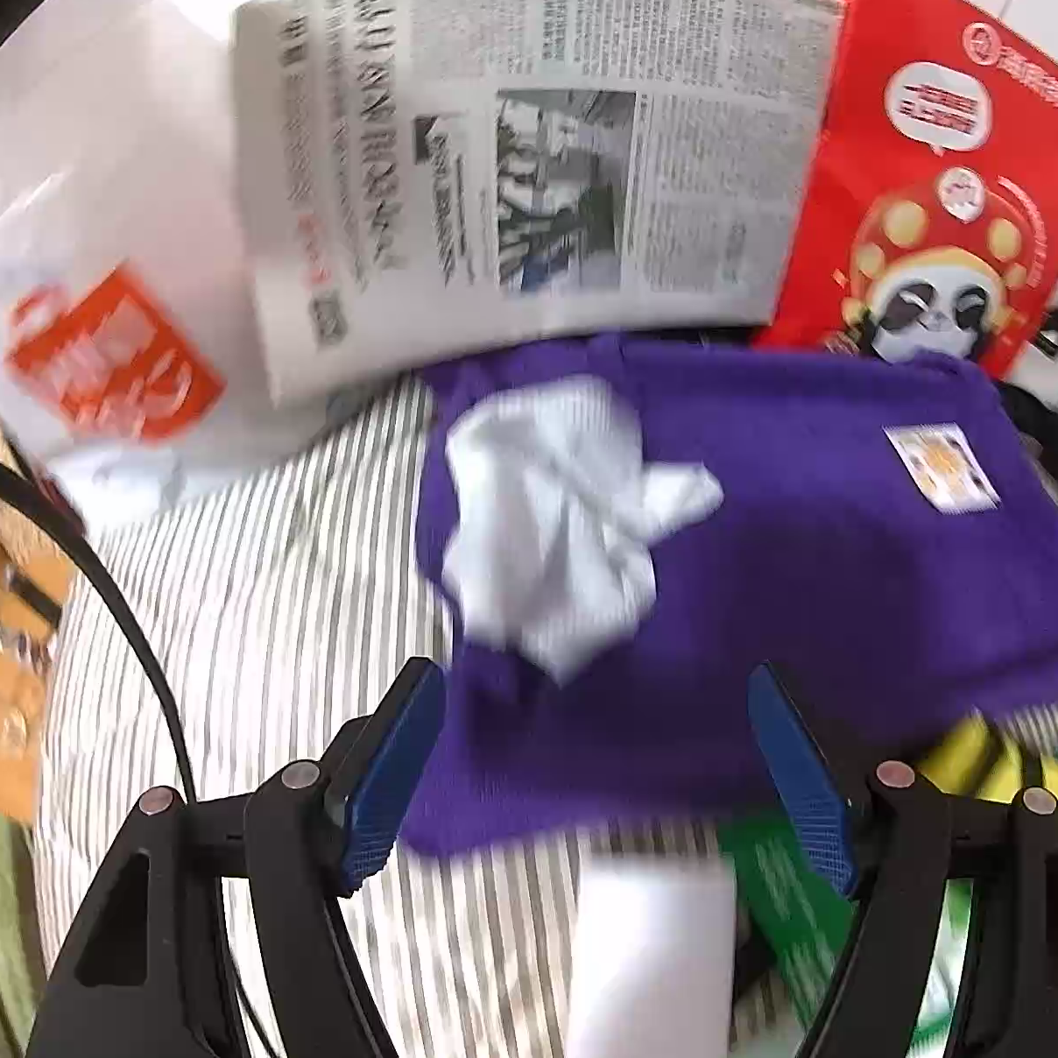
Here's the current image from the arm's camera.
Question: camera to the white cloth at pixel (560,523) distance pls
Use mm. Just the number.
Answer: 203

Question: Check whether the white cloth at pixel (560,523) measures more than 70 millimetres from side to side. (yes/no)
Answer: yes

Question: Can you tell how far the bedsheet at pixel (273,622) is from the camera in mm? Just the number.
Answer: 215

